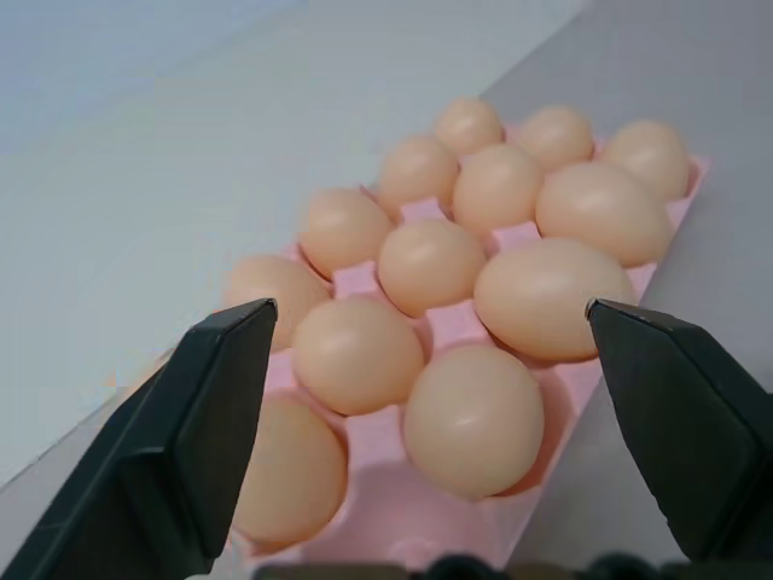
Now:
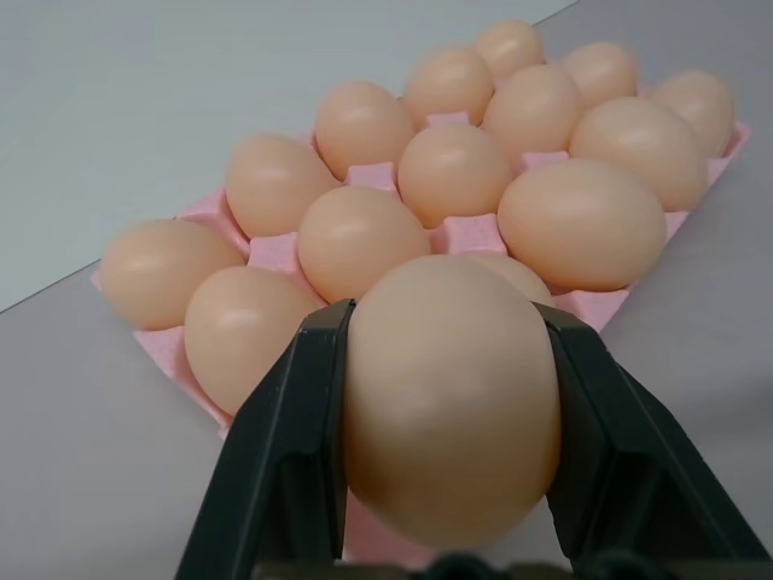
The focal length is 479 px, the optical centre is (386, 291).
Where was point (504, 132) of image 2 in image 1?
[472, 211]
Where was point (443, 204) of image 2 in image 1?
[423, 297]
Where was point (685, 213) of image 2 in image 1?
[654, 263]
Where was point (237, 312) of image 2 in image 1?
hidden
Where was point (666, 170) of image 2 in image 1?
[626, 228]
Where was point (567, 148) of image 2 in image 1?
[532, 216]
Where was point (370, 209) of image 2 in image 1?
[354, 319]
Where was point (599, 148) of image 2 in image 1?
[561, 216]
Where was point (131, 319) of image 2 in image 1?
hidden
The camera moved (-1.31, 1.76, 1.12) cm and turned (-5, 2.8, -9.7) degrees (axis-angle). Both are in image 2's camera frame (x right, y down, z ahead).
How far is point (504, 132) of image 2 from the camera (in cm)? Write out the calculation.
Same point in image 1: (472, 211)
Lens distortion: small
Without the rotation = (472, 211) rotated by (5, -2.8, 9.7) degrees = (465, 182)
Shift in y = 182 - 132 = 50 px
Pixels from centre = 182 - 291 = -109 px
Depth = (focal length * move down - pixels from centre * move ahead) / shift = (479 * 1.76 - (-109) * 1.12) / 50 = (843.04 - (-122.08)) / 50 = 965.12 / 50 = 19.3 cm
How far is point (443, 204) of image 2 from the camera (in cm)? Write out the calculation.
Same point in image 1: (423, 297)
Lens distortion: small
Without the rotation = (423, 297) rotated by (5, -2.8, 9.7) degrees = (402, 260)
Shift in y = 260 - 204 = 56 px
Pixels from centre = 260 - 291 = -31 px
Depth = (focal length * move down - pixels from centre * move ahead) / shift = (479 * 1.76 - (-31) * 1.12) / 56 = (843.04 - (-34.72)) / 56 = 877.76 / 56 = 15.7 cm
